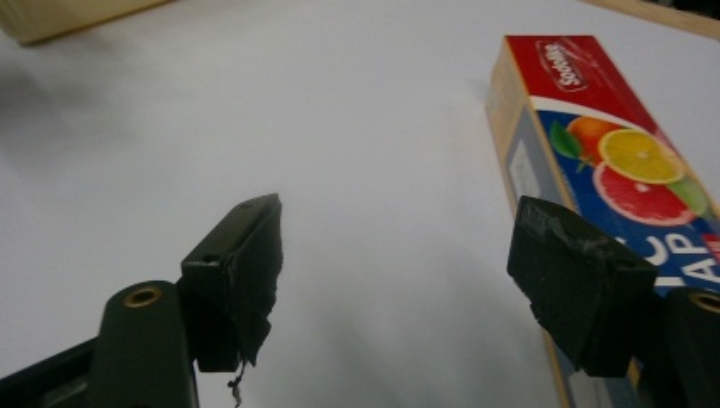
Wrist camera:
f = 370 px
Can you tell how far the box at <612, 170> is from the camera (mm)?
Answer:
139mm.
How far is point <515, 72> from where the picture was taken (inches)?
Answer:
7.6in.
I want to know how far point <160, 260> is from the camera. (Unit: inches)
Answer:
7.3in.
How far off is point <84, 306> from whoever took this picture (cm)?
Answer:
17.0cm.
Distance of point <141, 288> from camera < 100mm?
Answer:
Yes.
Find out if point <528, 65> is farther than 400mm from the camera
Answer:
No.
